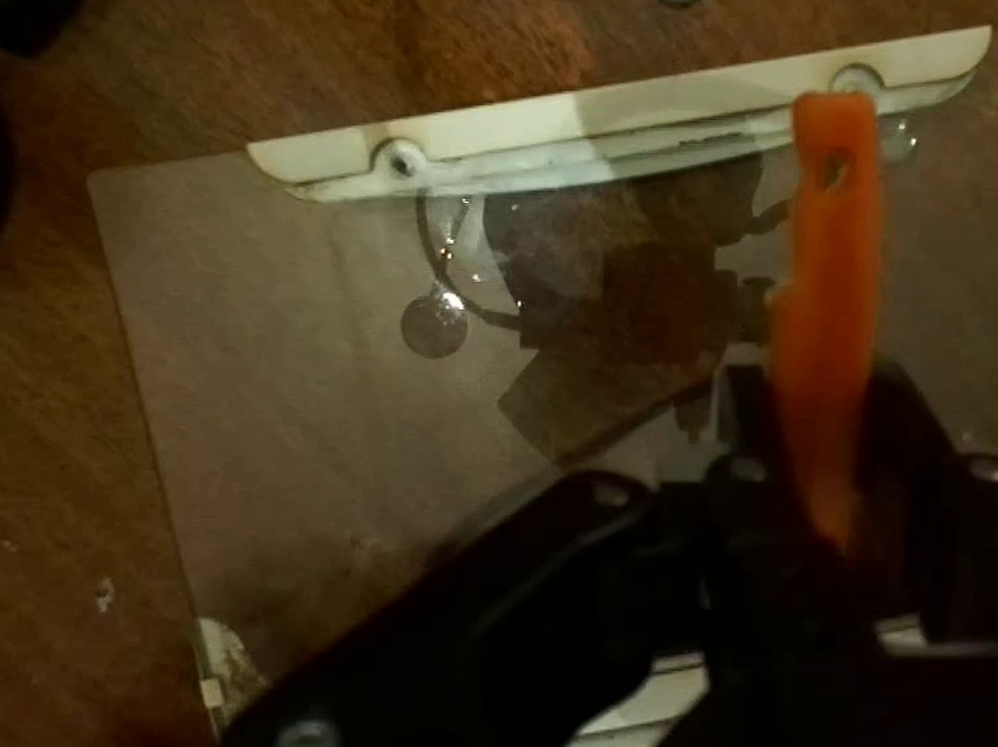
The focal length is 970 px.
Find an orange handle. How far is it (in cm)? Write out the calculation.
Location: (827, 301)
Endpoints: (772, 313), (876, 324)
Size in pixels = √((876 - 772)² + (324 - 313)²) = 105 px
Real size ≈ 1.6 cm
Depth = focal length × real size / size in pixels = 970 × 1.6 / 105 = 14.8 cm
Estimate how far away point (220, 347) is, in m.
0.269
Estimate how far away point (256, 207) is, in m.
0.252
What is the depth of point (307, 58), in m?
0.282
